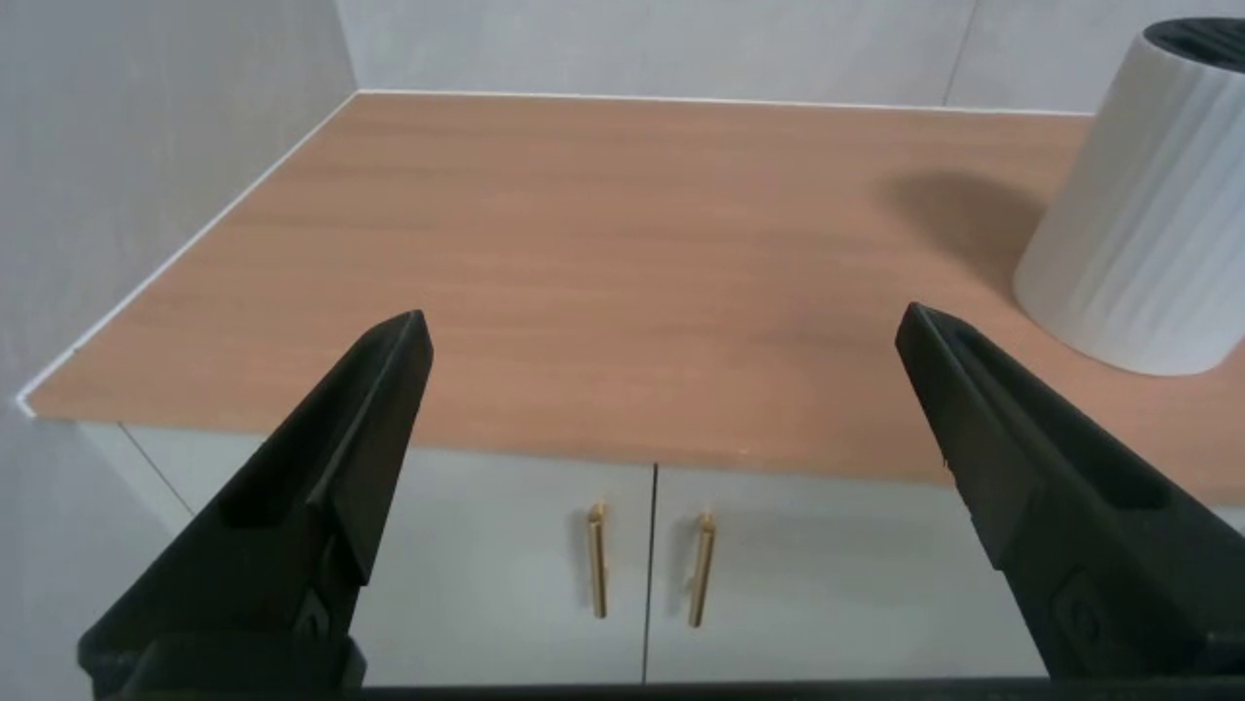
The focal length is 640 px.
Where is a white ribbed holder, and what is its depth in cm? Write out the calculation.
Pixel: (1148, 215)
Edges: (1129, 49), (1129, 370)
Apparent size = 370 − 49 = 321 px
Real size ≈ 21.1 cm
Depth = focal length × real size / apparent size = 640 × 21.1 / 321 = 42.1 cm
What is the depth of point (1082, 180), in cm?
44.2
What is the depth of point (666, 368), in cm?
42.9
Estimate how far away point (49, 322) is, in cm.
44.3
